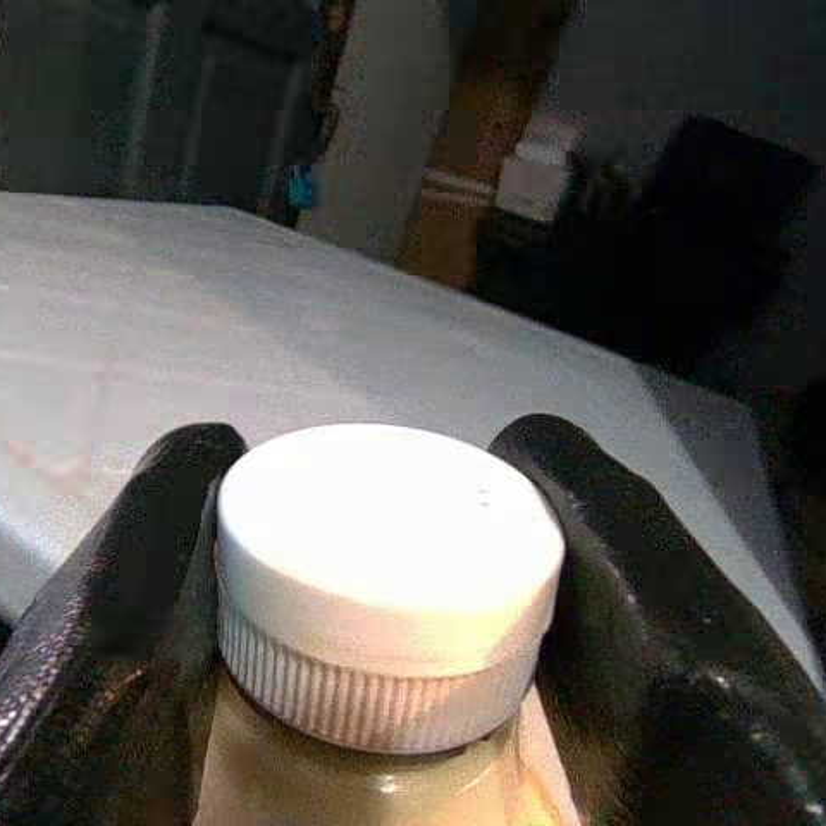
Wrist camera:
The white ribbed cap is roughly 3.2 cm across.
